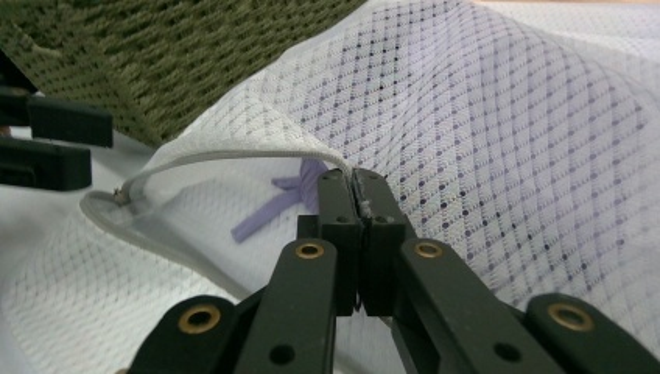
Let me know the depth of the spot at pixel x=425, y=248. Answer in inches. Return JSON. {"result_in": 2.9}
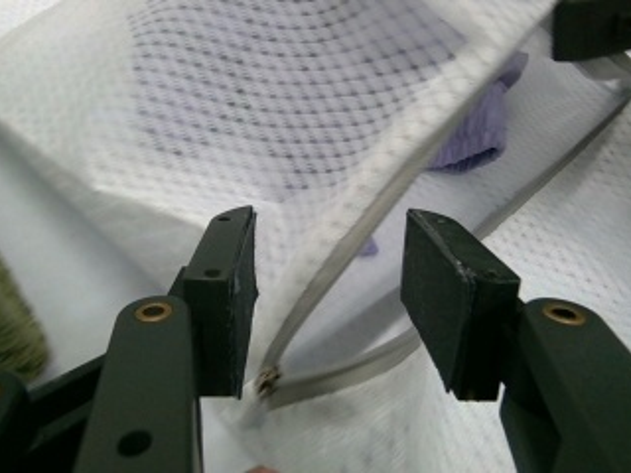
Let me know the depth of the spot at pixel x=111, y=349. Answer in inches. Return JSON. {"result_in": 2.4}
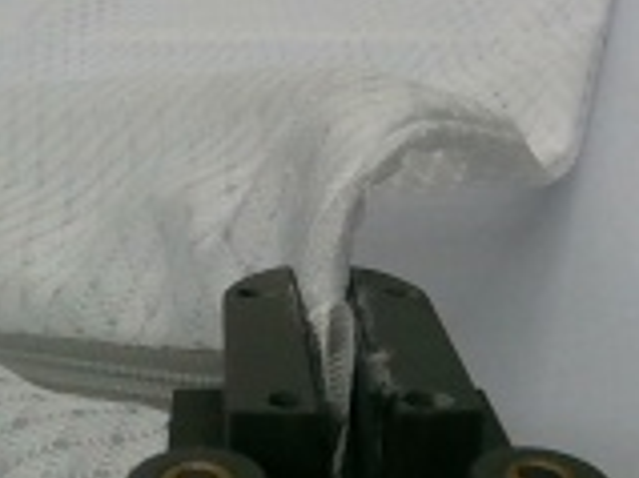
Let me know the depth of the spot at pixel x=572, y=343. Answer in inches. Return JSON. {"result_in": 7.3}
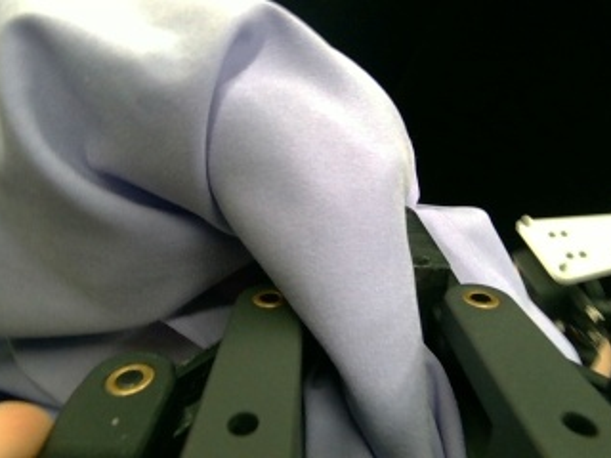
Let me know the depth of the spot at pixel x=604, y=245. Answer in inches. Return JSON. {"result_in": 9.3}
